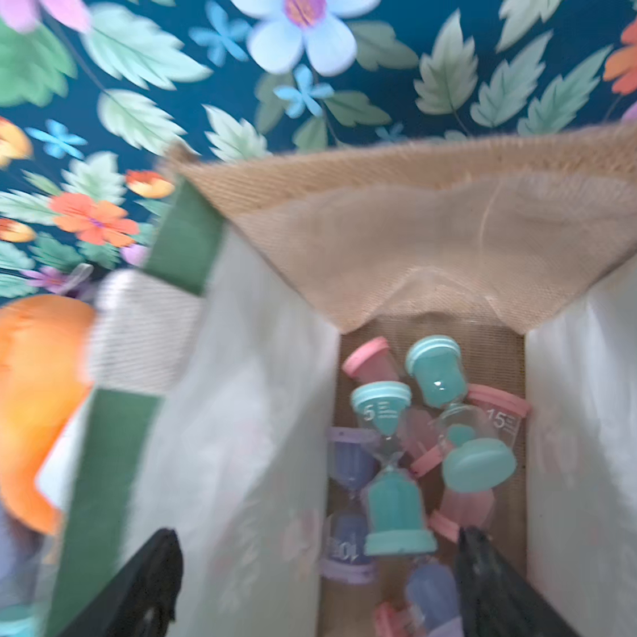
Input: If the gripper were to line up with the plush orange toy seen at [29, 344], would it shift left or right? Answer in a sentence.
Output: Measured against the claw, the plush orange toy seen at [29, 344] lies left.
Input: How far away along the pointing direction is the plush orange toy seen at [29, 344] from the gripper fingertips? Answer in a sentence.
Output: In the pointing direction, the distance still to close between the jaws and the plush orange toy seen at [29, 344] is 231 millimetres.
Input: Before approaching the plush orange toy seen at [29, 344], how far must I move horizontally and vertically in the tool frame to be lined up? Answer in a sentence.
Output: The in-plane displacement from the gripper axis to the plush orange toy seen at [29, 344] amounts to 243 millimetres to the left and 69 millimetres down.
